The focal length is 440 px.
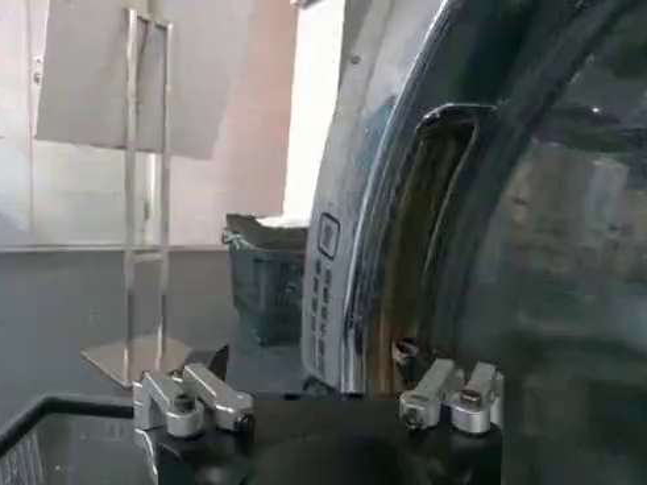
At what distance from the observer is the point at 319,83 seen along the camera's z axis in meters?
1.74

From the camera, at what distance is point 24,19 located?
2459 mm

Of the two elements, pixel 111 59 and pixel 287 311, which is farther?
pixel 287 311

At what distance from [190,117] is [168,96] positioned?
0.12 m

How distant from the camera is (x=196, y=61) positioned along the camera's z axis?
1320 mm

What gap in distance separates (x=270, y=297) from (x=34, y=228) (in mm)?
1990

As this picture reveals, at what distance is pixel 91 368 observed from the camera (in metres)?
1.29

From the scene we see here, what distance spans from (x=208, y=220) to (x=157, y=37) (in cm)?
193.1

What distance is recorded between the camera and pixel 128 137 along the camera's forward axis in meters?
1.21

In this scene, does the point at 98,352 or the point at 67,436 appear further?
the point at 98,352

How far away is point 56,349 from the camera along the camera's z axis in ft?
4.53

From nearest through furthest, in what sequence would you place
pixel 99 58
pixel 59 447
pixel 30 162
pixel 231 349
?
pixel 59 447 → pixel 99 58 → pixel 231 349 → pixel 30 162

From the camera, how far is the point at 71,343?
1443 mm

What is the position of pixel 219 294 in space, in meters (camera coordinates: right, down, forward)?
(-0.535, 0.267, 2.203)

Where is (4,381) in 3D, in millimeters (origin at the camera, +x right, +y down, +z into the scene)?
(-888, 387, 1140)

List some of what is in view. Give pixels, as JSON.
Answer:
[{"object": "chrome ring", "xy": [370, 237]}]

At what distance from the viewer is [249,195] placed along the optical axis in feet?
10.32

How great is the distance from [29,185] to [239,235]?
186.0 cm
